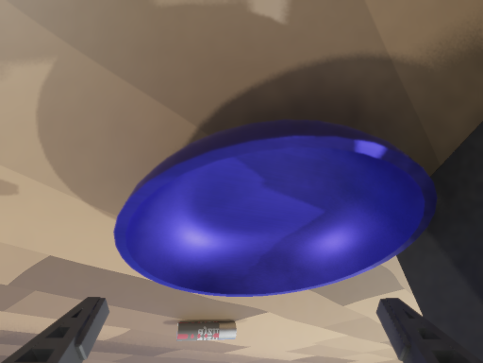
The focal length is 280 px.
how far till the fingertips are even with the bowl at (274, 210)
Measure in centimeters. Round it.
About 3 cm, forward only.
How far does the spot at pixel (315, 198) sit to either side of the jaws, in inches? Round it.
About 1 in to the right, I think.
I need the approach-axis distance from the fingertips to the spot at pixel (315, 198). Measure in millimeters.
About 30 mm along the axis.
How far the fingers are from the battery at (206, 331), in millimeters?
Something like 176 mm.
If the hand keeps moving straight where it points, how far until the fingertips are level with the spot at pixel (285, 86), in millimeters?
Roughly 14 mm.
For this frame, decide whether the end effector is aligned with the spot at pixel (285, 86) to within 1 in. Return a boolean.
False
